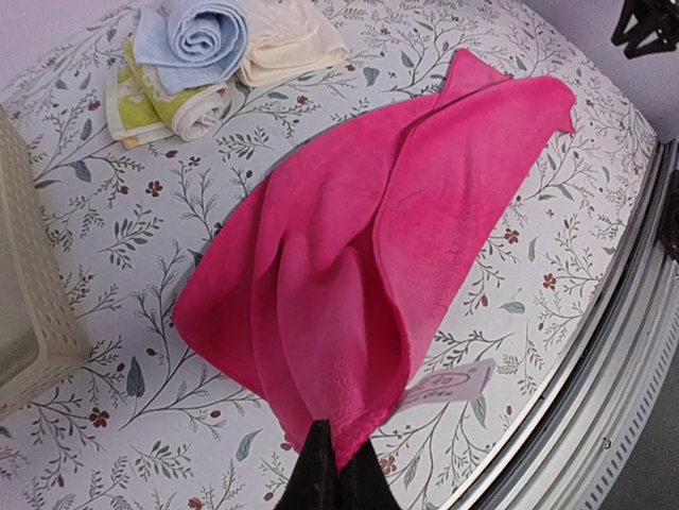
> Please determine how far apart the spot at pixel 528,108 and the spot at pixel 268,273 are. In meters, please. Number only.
0.371
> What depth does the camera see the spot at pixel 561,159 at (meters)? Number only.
0.386
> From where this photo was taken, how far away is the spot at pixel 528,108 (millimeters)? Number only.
388
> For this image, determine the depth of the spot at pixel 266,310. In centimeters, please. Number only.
25.3
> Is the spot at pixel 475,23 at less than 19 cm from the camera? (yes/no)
No.
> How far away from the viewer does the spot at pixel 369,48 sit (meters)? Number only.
0.397
